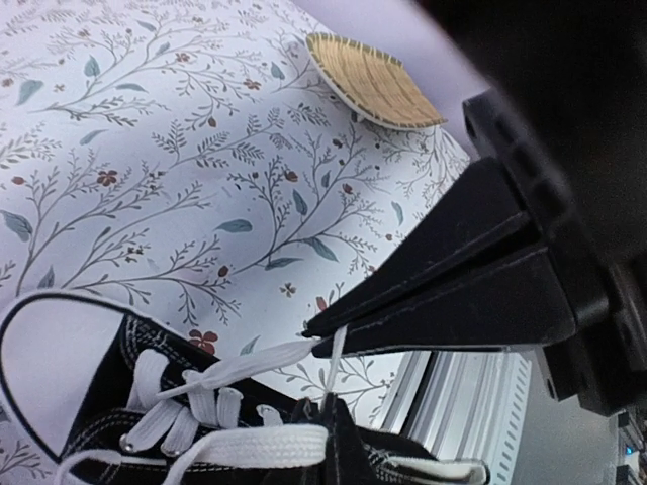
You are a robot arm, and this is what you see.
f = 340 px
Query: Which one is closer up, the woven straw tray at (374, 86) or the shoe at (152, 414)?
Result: The shoe
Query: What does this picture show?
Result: Black gripper jaws hold a white lace of a black and white shoe on a floral-patterned surface, with a woven straw tray behind it.
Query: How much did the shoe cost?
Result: The photo can't tell me what the shoe cost.
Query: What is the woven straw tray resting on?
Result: A white surface with a floral pattern
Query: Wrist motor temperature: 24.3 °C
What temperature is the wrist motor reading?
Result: The wrist motor reads 24.3 °C.
